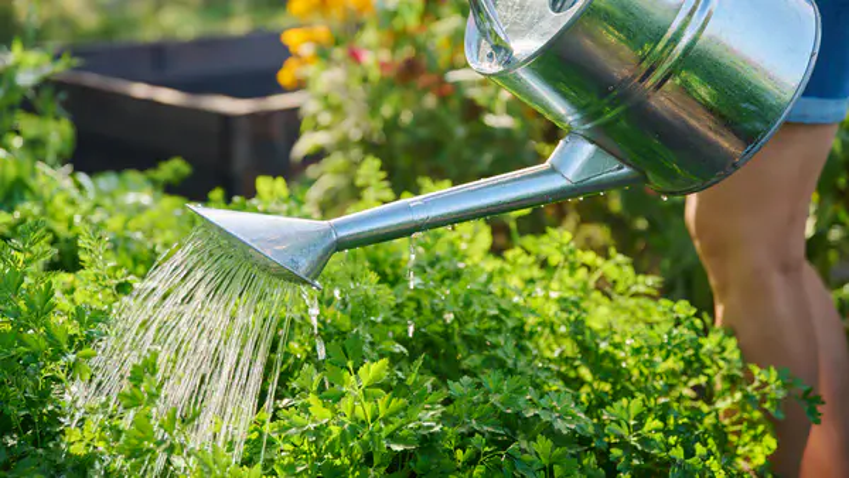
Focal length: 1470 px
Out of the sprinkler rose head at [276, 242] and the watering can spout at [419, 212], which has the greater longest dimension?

the watering can spout

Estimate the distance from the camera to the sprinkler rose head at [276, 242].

121cm

